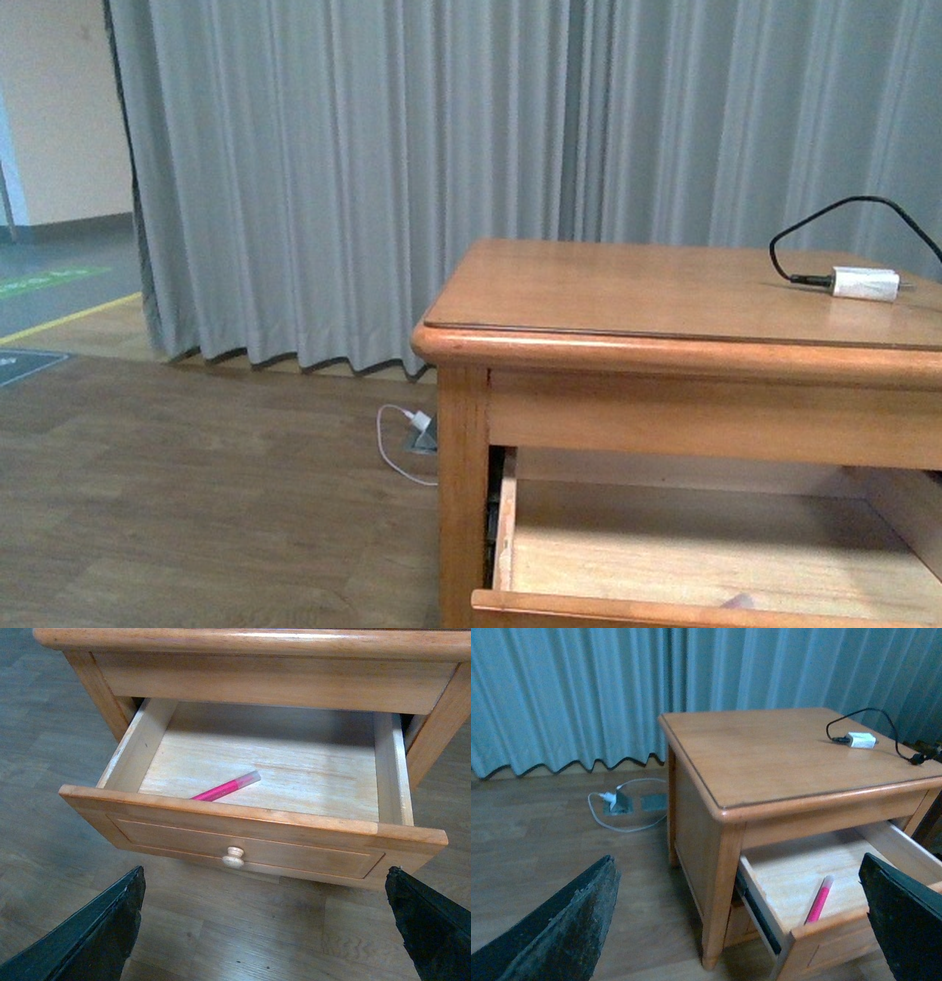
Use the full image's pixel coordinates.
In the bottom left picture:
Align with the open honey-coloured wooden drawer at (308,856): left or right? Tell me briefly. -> Looks like right.
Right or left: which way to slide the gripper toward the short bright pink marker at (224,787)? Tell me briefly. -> The short bright pink marker at (224,787)? left.
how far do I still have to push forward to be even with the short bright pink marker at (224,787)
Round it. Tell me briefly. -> Looks like 29 cm.
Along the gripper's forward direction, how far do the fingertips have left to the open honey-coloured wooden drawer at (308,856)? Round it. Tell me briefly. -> 17 cm or so.
